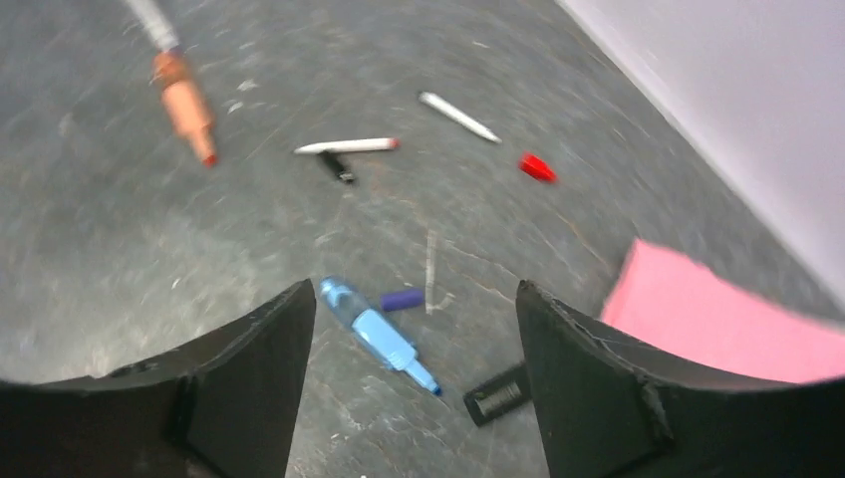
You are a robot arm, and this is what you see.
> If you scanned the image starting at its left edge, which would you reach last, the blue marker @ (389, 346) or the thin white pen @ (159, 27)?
The blue marker.
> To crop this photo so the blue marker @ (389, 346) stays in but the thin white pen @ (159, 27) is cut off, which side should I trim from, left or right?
Left.
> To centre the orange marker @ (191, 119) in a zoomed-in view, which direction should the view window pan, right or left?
Left.
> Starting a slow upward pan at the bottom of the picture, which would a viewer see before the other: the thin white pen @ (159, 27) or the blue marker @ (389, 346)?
The blue marker.
